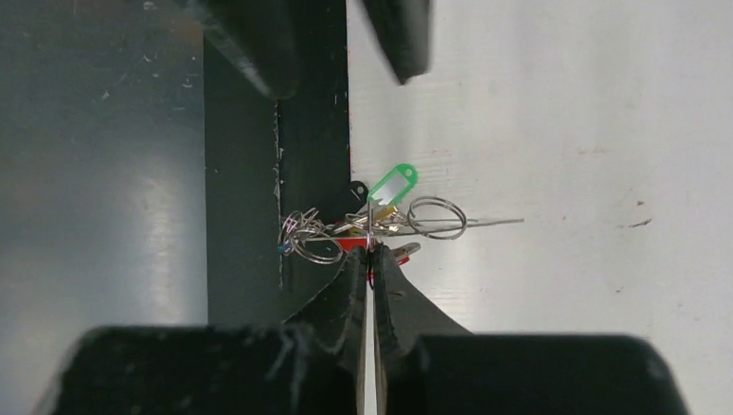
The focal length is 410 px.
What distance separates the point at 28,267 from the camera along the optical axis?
1.270 feet

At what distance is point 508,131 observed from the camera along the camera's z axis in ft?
1.11

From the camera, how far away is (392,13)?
0.10m

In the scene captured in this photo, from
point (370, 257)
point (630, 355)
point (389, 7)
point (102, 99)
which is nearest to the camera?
point (630, 355)

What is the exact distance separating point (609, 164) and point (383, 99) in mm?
195

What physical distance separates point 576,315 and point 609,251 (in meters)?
0.06

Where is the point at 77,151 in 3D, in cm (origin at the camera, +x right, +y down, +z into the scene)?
(-26.9, -5.3, 38.2)

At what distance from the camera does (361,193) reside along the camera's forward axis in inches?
13.94

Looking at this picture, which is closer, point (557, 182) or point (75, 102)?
point (557, 182)

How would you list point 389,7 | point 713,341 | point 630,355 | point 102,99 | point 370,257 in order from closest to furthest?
point 630,355
point 389,7
point 370,257
point 713,341
point 102,99

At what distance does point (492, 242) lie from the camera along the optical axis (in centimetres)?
34.1

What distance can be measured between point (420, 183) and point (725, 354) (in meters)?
0.28

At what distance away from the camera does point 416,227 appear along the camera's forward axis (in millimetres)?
343

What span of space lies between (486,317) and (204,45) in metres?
0.35

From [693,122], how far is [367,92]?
0.875ft

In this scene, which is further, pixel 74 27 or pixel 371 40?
pixel 74 27

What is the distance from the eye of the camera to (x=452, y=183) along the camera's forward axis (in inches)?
13.55

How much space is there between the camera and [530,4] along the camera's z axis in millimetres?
336

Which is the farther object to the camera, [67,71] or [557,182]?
[67,71]

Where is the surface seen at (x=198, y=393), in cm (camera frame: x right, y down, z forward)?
(-1.2, 1.4, 3.0)

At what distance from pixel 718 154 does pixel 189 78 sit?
0.45m

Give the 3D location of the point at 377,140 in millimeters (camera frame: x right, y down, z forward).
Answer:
(10, -57, 351)

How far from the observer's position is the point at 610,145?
32.9cm
